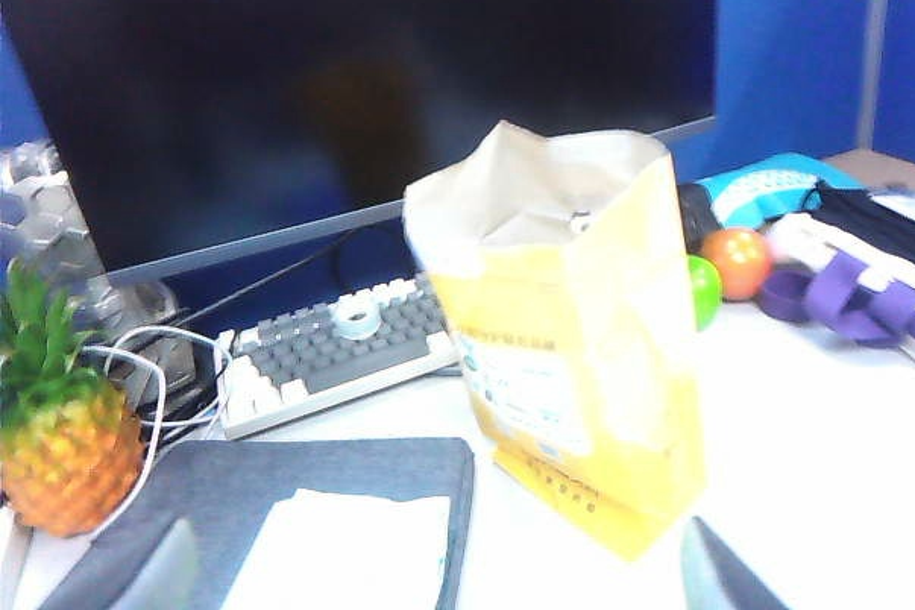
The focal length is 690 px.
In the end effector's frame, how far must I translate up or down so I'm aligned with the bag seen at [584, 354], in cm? Go 15.2 cm down.
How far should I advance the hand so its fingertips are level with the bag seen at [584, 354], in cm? 23.4 cm along the approach axis.
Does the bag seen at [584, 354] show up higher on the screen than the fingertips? Yes.
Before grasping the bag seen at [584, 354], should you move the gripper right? Yes.
